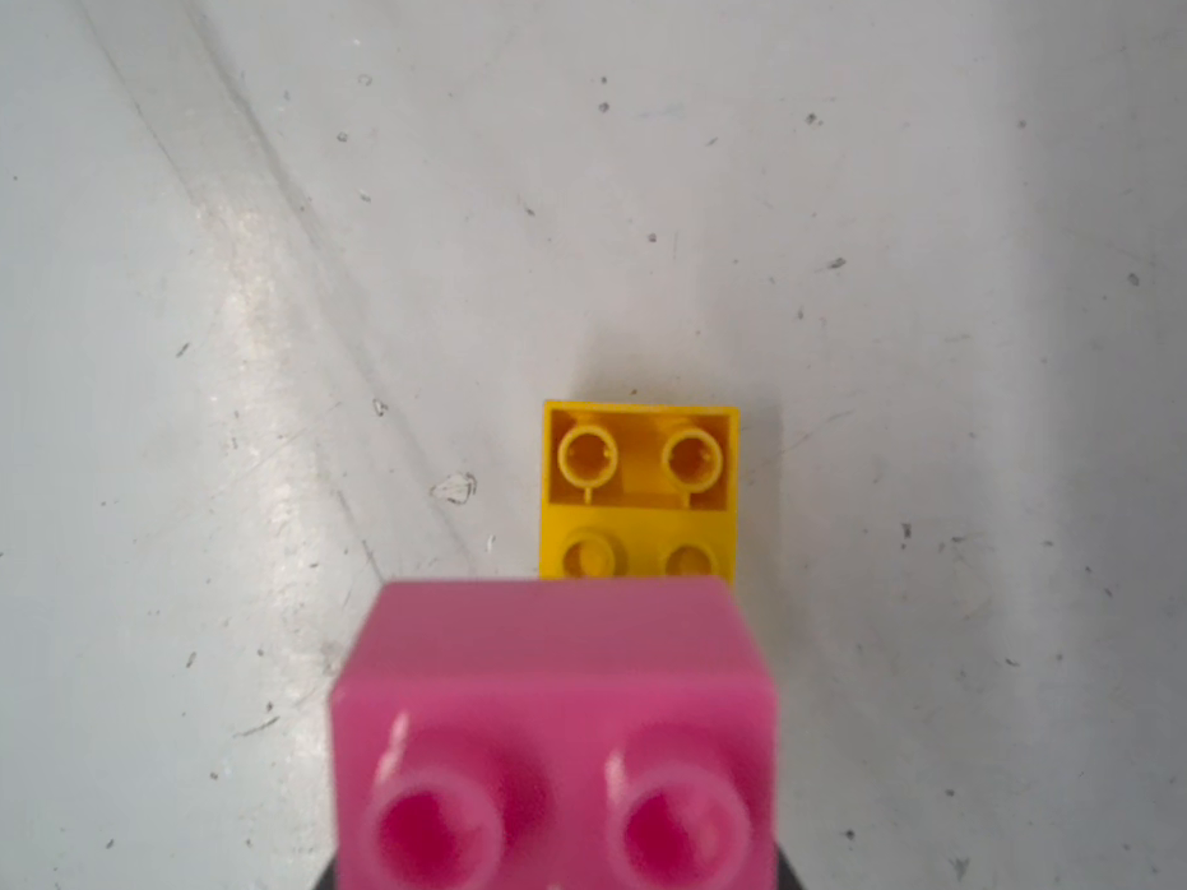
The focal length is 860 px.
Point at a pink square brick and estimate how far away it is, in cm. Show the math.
Pixel: (555, 723)
Endpoints: (337, 854), (774, 852)
Span in the image = √((774 − 337)² + (854 − 852)²) = 437 px
Actual span ≈ 3.2 cm
Distance from the camera = focal length × actual span ÷ span in the image = 860 × 3.2 ÷ 437 = 6.3 cm
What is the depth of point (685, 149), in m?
0.152
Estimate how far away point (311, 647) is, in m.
0.162
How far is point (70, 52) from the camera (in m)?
0.160
